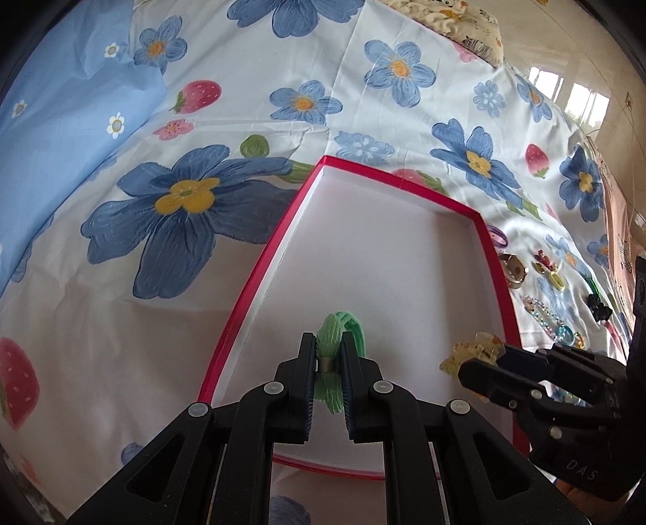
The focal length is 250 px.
The distance between the lens and the flowered bed sheet seen at (121, 323) is 15.0 centimeters.
The camera is separated from the red-rimmed box seen at (259, 283) by 15.9 centimeters.
Between the flowered bed sheet seen at (121, 323) and the red-rimmed box seen at (259, 283), the distance is 12.9 centimeters.
The spot at (494, 97) lies at a distance from the spot at (170, 372) of about 82.7 centimeters.
The Euclidean distance from the spot at (447, 334) to the spot at (398, 139) measures 43.4 centimeters.
Comparing how far the spot at (342, 66) and the spot at (170, 372) are from the camera, the nearer is the spot at (170, 372).
The spot at (398, 139) is at a depth of 45.1 centimeters.
